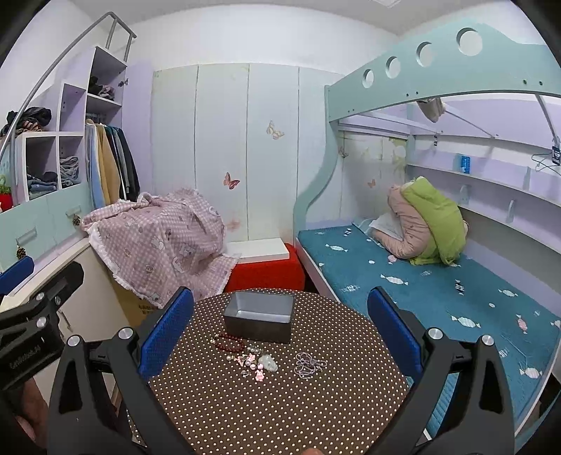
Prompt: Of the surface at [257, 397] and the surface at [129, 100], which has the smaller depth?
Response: the surface at [257, 397]

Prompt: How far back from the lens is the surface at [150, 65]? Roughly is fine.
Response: approximately 1.1 m

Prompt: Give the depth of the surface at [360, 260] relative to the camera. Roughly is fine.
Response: approximately 1.3 m

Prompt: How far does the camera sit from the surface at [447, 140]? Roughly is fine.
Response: approximately 1.3 m

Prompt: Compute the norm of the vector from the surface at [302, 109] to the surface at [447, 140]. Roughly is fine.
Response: approximately 1.3 m

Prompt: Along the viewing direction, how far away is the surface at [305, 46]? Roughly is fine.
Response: approximately 1.3 m

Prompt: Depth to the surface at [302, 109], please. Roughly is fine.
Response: approximately 1.5 m

